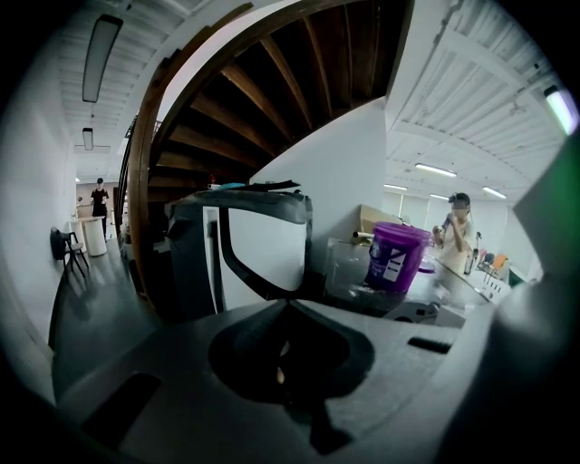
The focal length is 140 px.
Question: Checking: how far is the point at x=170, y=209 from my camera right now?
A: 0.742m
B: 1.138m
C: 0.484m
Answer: C

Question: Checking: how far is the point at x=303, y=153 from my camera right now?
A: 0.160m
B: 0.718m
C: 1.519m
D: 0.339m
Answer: C

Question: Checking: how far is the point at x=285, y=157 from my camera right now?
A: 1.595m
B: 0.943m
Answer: A

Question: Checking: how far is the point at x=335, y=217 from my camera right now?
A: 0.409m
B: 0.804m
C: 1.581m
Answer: C

